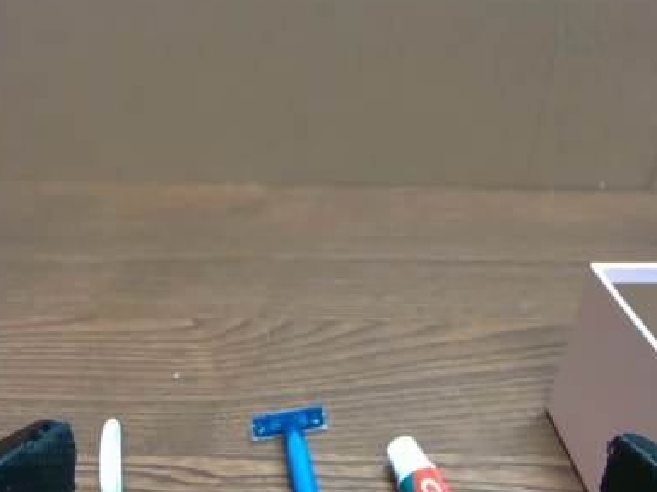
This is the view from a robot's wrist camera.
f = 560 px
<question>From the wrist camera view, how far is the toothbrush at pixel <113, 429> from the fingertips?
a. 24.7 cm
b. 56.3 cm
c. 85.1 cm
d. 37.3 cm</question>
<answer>a</answer>
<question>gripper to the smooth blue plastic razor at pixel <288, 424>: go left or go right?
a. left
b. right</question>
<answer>a</answer>
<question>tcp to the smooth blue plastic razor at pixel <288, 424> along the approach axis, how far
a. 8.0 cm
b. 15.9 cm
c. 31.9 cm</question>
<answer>b</answer>
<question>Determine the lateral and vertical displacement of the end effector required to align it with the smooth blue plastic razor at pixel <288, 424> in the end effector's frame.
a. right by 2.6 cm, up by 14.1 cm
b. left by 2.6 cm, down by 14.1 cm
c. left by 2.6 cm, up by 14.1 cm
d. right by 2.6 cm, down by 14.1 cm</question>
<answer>b</answer>
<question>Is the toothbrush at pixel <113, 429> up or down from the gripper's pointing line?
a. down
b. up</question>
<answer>a</answer>
